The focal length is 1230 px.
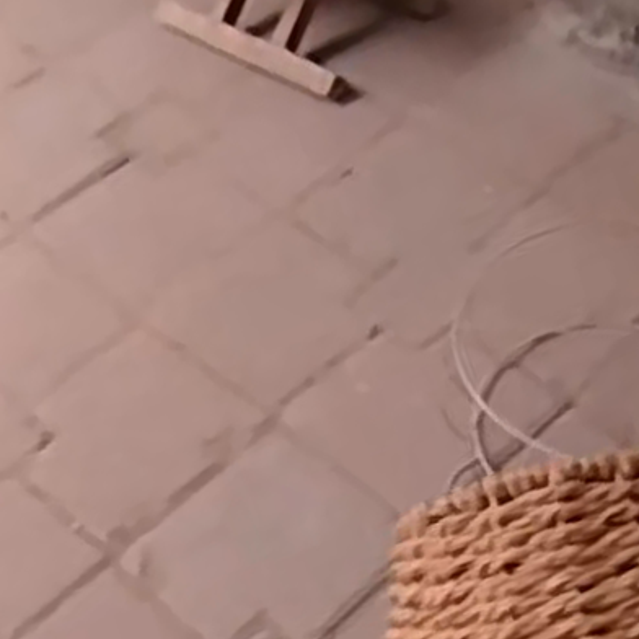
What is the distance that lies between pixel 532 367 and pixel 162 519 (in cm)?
39.3

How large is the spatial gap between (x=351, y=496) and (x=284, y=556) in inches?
3.18

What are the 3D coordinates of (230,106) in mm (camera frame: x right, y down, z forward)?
(-111, -269, 1633)

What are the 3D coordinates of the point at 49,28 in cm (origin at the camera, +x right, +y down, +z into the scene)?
(-34.7, -37.3, 169.1)

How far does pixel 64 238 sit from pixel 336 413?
40.6cm

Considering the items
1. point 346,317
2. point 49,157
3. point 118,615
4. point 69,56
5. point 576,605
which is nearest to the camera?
point 576,605

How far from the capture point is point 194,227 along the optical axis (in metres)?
1.40

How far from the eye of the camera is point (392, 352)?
119.8cm

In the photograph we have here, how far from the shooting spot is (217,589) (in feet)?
3.56

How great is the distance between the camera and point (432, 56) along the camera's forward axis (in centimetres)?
159.2

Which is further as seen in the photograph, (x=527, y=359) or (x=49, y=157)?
(x=49, y=157)

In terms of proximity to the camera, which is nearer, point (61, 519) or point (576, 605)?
point (576, 605)

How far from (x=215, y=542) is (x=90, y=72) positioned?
2.424ft

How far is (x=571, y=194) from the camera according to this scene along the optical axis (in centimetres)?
142.8

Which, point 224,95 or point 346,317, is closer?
point 346,317

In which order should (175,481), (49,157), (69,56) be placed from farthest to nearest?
(69,56) > (49,157) > (175,481)

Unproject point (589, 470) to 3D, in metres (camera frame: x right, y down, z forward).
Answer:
(0.084, 0.047, 0.376)

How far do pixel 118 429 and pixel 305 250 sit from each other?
0.29 meters

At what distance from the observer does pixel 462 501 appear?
389mm

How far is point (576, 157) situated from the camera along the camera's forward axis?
58.01 inches

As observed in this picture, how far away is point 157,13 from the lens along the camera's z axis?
167.6cm

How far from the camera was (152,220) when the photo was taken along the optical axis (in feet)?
4.64
